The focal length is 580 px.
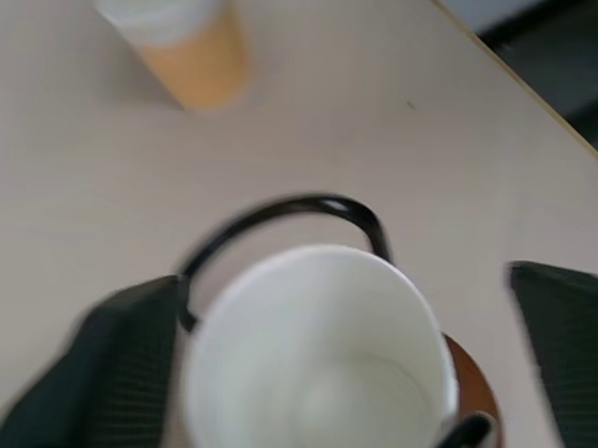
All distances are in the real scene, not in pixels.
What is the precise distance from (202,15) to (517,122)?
0.169 meters

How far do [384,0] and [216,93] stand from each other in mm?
121

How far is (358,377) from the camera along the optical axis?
22.2 cm

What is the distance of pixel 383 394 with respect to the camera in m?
0.216

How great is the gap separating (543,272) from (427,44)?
0.262m

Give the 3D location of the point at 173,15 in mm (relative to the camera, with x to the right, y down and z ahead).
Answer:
(-63, -105, 283)

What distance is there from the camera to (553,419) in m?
0.096

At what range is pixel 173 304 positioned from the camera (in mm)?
99

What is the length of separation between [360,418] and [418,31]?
22.7 cm

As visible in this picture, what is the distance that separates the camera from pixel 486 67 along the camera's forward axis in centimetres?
31.4

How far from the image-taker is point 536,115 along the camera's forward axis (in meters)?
0.294

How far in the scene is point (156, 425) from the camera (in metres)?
0.087

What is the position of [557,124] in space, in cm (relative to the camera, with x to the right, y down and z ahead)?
(12.9, -5.0, 28.9)

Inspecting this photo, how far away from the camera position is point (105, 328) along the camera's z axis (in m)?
0.077

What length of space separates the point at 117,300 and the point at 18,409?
0.075ft

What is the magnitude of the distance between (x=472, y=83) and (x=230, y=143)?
13.6cm

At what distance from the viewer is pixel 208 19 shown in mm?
293

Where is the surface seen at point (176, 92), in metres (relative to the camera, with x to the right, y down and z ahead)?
(-0.071, -0.077, 0.330)
